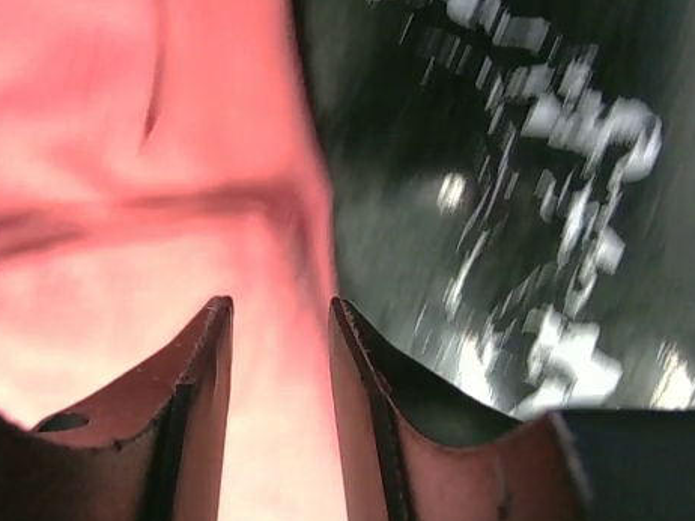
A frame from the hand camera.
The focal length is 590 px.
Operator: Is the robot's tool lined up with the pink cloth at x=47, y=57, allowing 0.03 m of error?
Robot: No
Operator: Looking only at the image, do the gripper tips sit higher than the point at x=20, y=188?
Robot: No
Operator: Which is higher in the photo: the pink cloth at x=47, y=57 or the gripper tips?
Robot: The pink cloth at x=47, y=57
